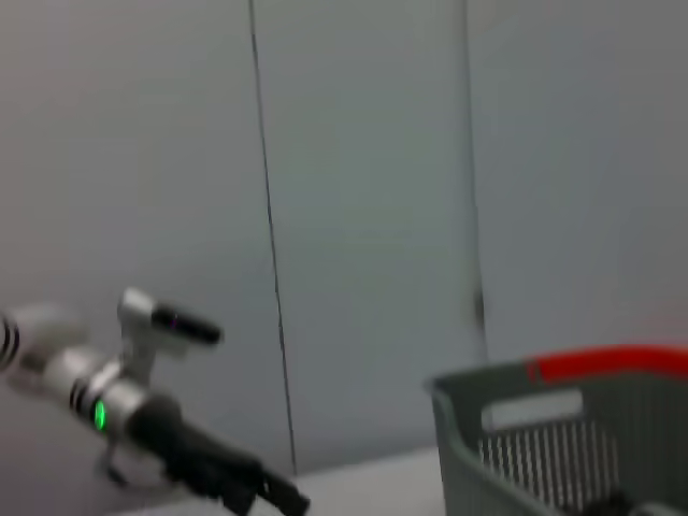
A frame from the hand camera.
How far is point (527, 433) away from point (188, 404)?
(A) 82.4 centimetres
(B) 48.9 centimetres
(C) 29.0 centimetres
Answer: (B) 48.9 centimetres
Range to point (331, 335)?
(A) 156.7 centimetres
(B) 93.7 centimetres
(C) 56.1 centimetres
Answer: (B) 93.7 centimetres
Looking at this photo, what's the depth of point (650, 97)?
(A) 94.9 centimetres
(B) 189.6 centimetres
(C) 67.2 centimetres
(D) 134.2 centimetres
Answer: (A) 94.9 centimetres
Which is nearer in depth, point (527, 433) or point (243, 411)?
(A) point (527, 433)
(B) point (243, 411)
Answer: (A) point (527, 433)
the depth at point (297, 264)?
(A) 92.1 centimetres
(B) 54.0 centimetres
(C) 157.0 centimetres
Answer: (A) 92.1 centimetres
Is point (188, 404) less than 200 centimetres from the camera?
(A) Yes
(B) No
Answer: (A) Yes
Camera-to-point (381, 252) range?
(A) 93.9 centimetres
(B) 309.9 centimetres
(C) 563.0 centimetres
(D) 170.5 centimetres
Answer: (A) 93.9 centimetres
